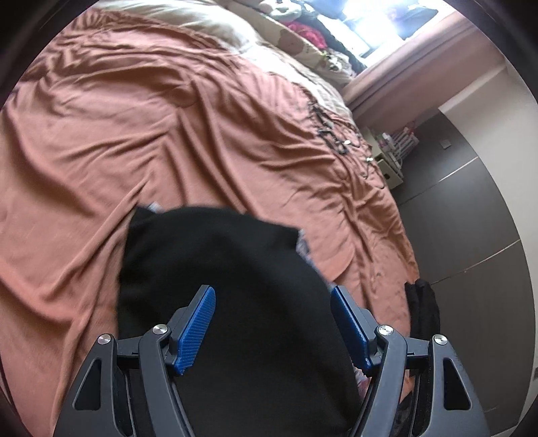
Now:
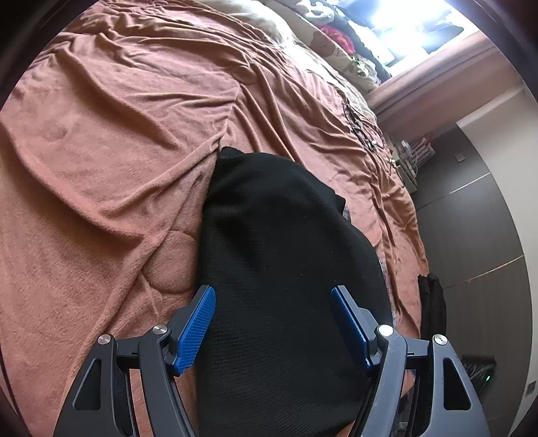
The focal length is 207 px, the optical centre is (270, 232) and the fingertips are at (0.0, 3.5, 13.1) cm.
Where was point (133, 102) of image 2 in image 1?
[57, 166]
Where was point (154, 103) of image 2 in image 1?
[77, 162]
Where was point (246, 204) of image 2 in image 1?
[152, 280]
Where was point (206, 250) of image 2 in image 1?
[125, 328]
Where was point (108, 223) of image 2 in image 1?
[45, 310]
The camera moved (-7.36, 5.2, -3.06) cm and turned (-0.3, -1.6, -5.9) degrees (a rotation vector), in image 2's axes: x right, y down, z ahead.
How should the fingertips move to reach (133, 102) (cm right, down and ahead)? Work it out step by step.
In image 1: (57, 166)
Lens distortion: too large to triangulate
Depth ≈ 17.0 cm
Right of the camera ≈ -16.4 cm
Down from the camera ≈ -15.5 cm
From the fingertips = (right, down, depth) - fingertips = (-16.4, -15.5, 17.0) - (0.0, 3.5, 13.1) = (-16.4, -19.0, 3.9) cm
Between the fingers? no
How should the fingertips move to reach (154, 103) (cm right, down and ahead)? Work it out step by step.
In image 1: (77, 162)
Lens distortion: too large to triangulate
Depth ≈ 19.0 cm
Right of the camera ≈ -14.4 cm
Down from the camera ≈ -15.9 cm
From the fingertips = (right, down, depth) - fingertips = (-14.4, -15.9, 19.0) - (0.0, 3.5, 13.1) = (-14.4, -19.4, 5.9) cm
Between the fingers? no
